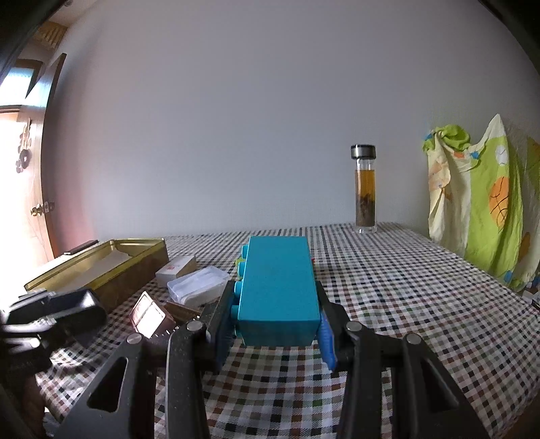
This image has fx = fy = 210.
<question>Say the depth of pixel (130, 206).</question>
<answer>61.3 cm.</answer>
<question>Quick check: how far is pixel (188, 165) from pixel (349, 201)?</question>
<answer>48.5 cm.</answer>
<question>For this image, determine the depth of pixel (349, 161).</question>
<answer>52.9 cm.</answer>
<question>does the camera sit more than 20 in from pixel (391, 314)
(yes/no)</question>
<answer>No.</answer>
